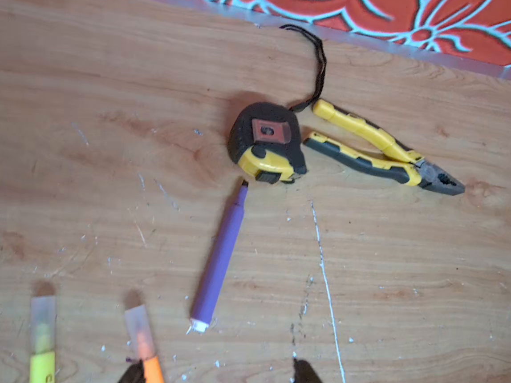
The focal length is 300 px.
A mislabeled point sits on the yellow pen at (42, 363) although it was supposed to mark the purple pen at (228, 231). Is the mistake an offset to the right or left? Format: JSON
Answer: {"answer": "left"}
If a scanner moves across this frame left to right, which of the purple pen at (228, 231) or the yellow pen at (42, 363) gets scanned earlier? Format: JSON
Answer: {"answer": "the yellow pen"}
